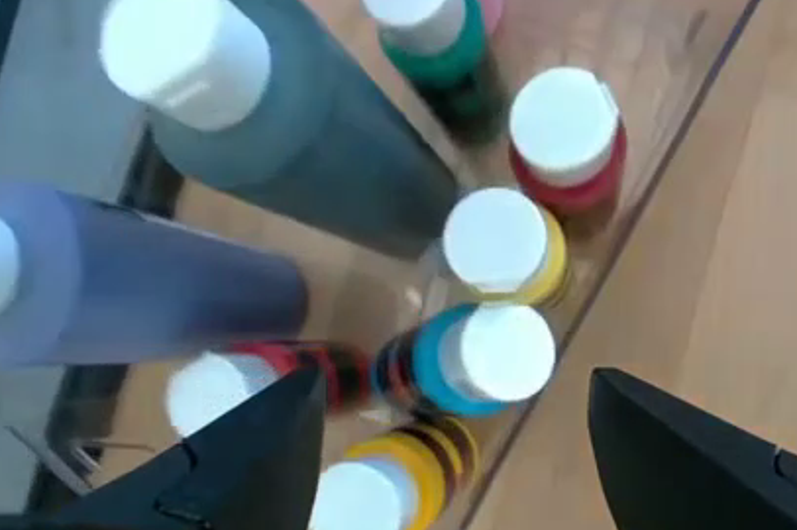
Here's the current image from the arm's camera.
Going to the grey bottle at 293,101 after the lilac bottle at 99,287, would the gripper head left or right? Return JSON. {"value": "right"}
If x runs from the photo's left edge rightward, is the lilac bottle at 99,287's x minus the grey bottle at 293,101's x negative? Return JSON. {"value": "yes"}
